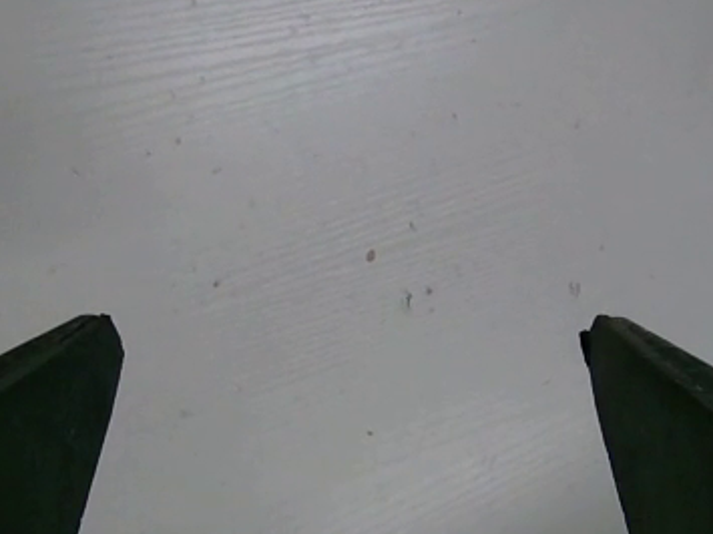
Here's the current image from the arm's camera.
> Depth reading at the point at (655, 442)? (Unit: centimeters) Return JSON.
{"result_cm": 11.6}
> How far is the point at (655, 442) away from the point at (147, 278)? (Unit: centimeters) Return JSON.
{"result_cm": 25.4}
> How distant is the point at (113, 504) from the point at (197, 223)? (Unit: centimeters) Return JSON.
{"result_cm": 12.1}
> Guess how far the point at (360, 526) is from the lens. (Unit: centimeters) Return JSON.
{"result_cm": 35.7}
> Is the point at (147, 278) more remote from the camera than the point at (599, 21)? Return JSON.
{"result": false}
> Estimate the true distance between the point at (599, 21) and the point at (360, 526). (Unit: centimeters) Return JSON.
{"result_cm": 27.8}
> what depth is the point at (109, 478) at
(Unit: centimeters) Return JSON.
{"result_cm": 32.6}
